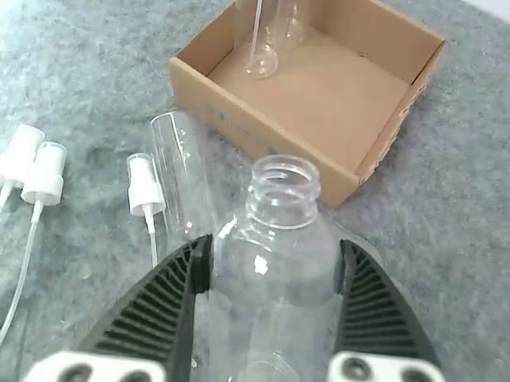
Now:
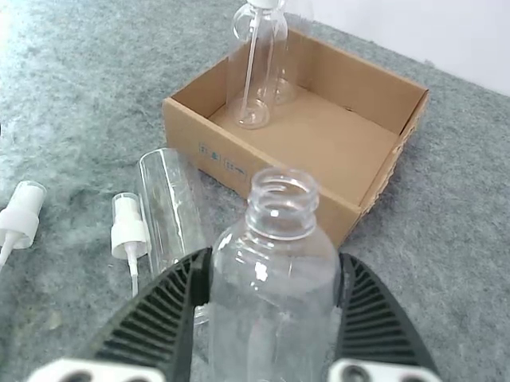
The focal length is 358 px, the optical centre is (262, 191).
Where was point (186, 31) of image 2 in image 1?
out of view
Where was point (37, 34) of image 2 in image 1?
out of view
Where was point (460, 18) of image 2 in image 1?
out of view
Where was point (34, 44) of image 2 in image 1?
out of view
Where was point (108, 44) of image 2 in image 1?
out of view
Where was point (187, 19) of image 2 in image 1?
out of view
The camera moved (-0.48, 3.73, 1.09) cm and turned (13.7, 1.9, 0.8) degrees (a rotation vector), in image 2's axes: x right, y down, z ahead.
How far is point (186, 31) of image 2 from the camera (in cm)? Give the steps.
Match in image 1: out of view, so can't triangulate
Depth by eye ≈ 43.2 cm
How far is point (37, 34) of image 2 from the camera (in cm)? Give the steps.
Match in image 1: out of view, so can't triangulate
Depth by eye ≈ 38.7 cm
